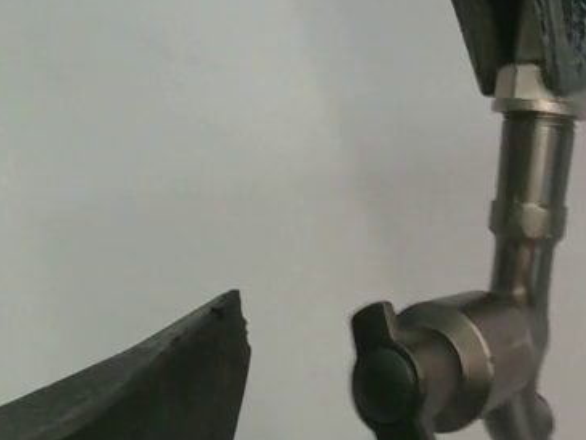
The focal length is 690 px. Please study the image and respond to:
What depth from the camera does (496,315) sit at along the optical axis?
154 millimetres

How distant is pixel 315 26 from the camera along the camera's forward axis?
0.553 metres

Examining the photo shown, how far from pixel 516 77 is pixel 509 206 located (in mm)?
33

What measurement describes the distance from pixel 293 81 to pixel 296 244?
0.128m

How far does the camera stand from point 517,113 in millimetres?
167

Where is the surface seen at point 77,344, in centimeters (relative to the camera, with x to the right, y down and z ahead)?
(-10.4, 6.2, 37.8)

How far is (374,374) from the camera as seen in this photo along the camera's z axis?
13.6cm

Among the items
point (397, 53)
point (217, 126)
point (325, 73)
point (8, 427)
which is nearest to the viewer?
point (8, 427)

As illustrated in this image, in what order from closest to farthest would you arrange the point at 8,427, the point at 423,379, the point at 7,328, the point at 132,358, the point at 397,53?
the point at 8,427
the point at 132,358
the point at 423,379
the point at 7,328
the point at 397,53

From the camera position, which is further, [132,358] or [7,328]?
[7,328]

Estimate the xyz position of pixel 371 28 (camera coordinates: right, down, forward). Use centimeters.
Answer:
(6.8, -16.3, 58.9)

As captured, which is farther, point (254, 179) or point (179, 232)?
point (254, 179)

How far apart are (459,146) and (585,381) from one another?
236 mm

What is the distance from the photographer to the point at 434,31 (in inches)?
25.02

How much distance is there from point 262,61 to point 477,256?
0.745 ft

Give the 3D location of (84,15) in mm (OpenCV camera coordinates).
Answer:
(-120, -122, 449)

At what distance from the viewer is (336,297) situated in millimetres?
468

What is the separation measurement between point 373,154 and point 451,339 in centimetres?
40.0

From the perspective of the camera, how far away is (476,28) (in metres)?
0.179

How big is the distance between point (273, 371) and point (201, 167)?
133 millimetres

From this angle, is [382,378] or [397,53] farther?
[397,53]

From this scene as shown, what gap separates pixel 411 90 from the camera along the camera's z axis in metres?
0.587

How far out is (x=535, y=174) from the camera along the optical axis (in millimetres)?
163
